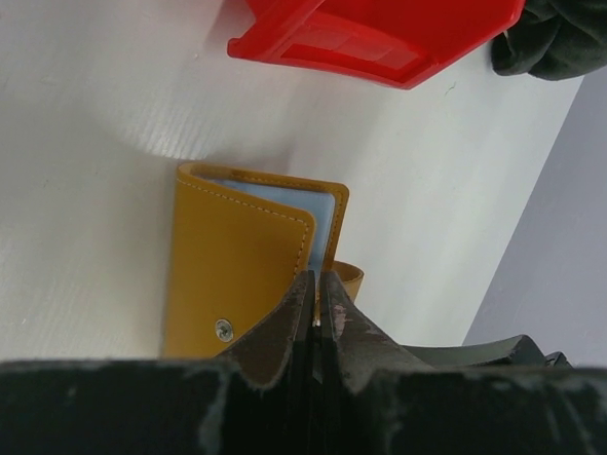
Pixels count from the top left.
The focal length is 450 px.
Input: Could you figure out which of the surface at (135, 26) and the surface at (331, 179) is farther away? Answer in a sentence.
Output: The surface at (331, 179) is more distant.
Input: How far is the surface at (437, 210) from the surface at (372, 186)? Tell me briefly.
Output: Estimated: 12.3cm.
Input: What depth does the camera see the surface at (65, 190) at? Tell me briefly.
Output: Depth: 15.8cm.
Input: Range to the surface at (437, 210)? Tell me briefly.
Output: Estimated at 40.1cm.
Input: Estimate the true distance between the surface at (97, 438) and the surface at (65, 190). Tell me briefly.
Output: Somewhere around 14.7cm.
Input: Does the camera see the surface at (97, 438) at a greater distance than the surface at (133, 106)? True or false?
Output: false
